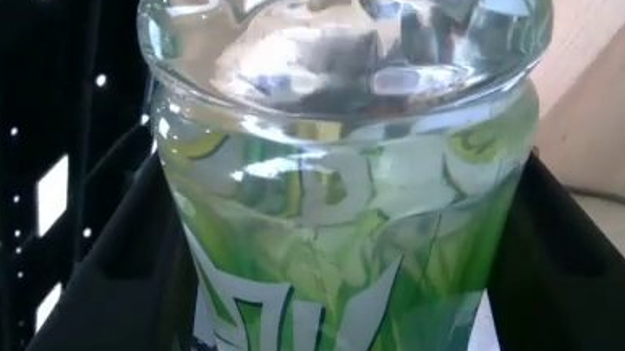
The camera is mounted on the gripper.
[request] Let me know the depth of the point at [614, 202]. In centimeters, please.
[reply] Approx. 31.6 centimeters
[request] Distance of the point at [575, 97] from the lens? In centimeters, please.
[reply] Approx. 41.7 centimeters
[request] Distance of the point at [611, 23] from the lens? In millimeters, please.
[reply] Approx. 388 millimeters
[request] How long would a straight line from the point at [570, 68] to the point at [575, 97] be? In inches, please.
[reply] Approx. 1.0 inches
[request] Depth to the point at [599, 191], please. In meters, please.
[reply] Approx. 0.335 meters
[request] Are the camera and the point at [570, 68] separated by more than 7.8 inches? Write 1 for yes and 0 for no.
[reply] 1
